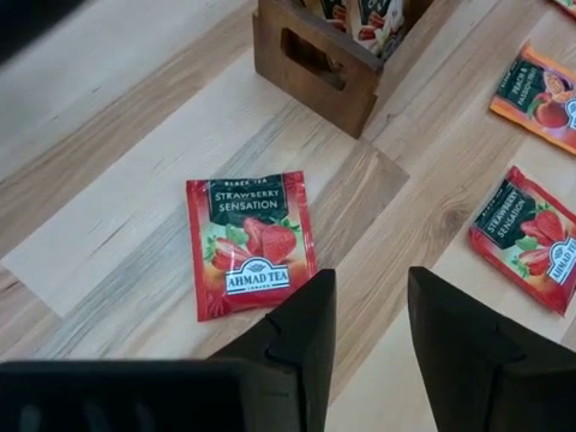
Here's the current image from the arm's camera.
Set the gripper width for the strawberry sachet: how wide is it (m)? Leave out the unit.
0.063
